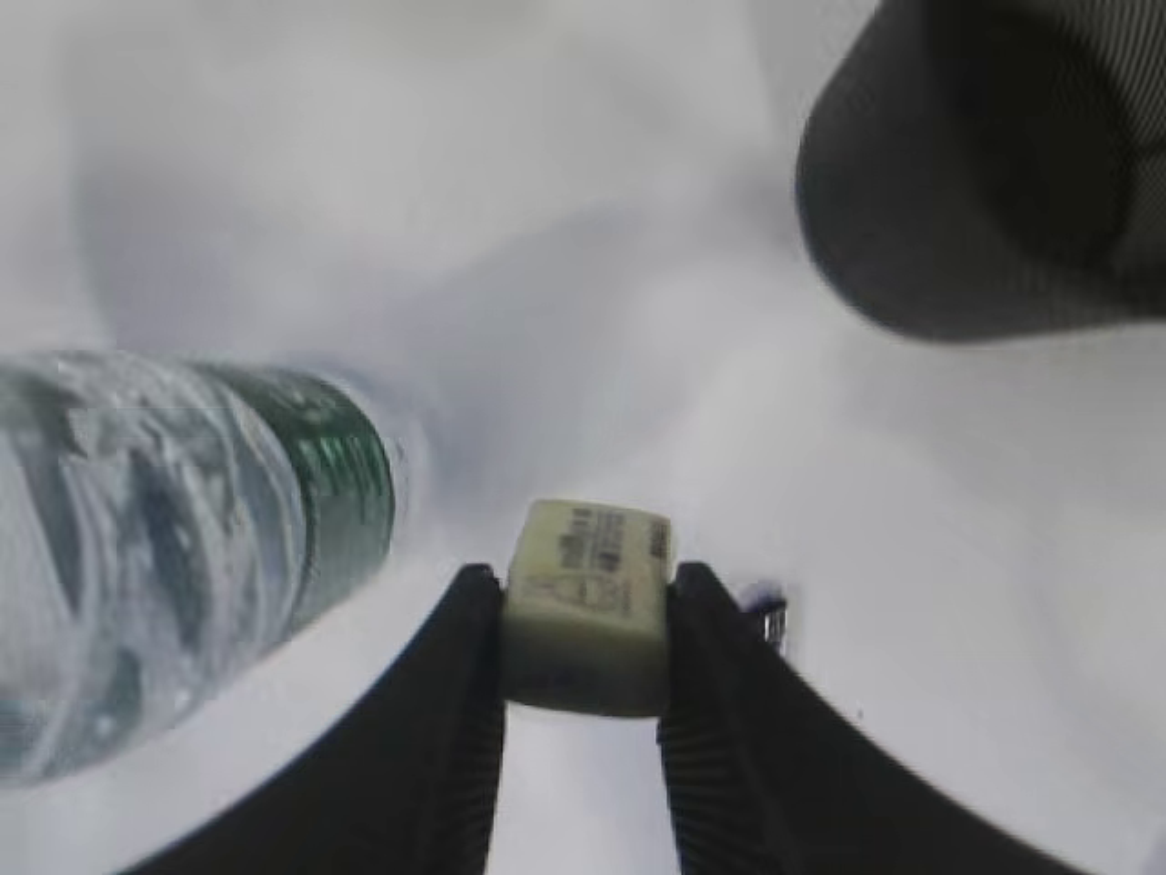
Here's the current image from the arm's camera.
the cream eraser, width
1.9 centimeters.

